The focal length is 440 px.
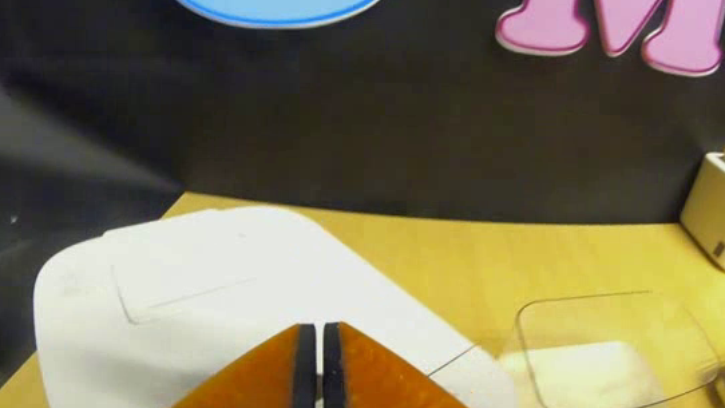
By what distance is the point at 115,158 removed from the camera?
0.598m

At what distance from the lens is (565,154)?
569mm

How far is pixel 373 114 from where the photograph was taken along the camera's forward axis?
52.8 cm

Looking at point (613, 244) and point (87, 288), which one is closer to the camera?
point (87, 288)

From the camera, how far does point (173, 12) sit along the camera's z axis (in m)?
0.409

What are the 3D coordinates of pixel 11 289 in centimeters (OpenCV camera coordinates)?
(-60.5, 20.6, 56.0)

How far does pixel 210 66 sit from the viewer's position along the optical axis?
467mm

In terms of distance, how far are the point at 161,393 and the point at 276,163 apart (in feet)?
1.505

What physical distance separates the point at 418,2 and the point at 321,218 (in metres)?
0.398

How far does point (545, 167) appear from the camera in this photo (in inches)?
23.15

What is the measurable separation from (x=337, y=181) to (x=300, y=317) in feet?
1.297

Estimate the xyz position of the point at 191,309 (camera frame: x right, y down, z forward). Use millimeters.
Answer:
(-101, 76, 240)

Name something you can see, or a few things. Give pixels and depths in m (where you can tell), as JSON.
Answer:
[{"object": "clear box", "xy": [602, 340]}, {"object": "white rice cooker", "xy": [214, 300], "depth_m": 0.251}, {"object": "wooden table", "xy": [401, 260], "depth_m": 0.612}]

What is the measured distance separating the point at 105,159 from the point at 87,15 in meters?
0.279

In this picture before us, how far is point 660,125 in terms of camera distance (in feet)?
1.714

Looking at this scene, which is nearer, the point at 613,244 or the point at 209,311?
the point at 209,311

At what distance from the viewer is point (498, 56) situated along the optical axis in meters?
0.461

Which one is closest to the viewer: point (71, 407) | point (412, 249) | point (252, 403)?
point (252, 403)
